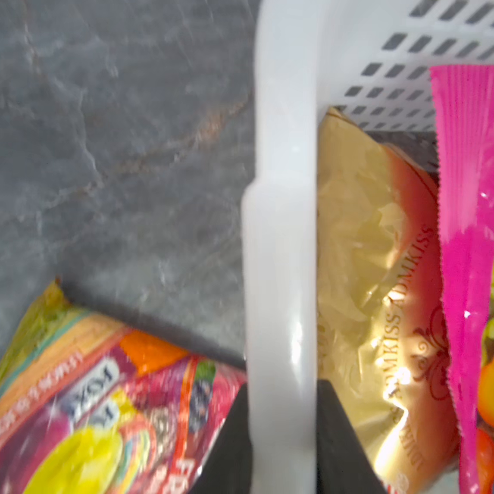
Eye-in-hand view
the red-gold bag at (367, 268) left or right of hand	Right.
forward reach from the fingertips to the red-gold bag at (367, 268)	1.3 inches.
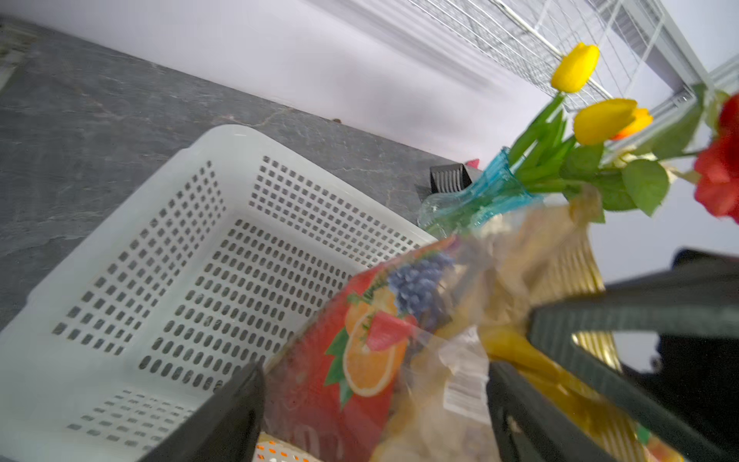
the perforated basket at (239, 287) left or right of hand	Left.
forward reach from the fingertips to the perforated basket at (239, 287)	6.9 inches.
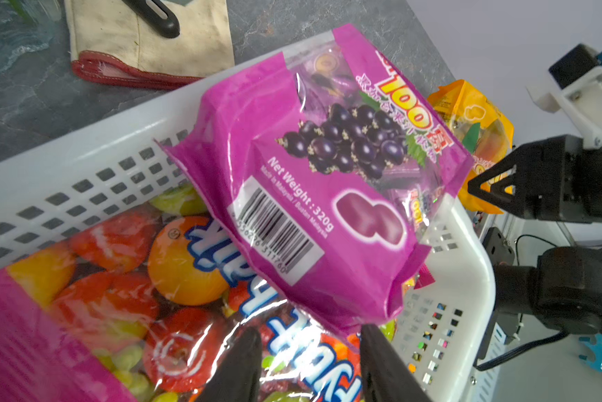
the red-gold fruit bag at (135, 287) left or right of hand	Left.
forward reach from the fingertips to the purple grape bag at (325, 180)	1.7 inches.
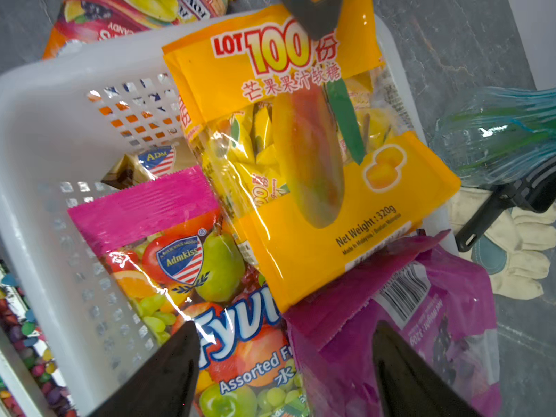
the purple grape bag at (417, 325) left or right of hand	Right.
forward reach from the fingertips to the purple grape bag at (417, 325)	1.4 inches.
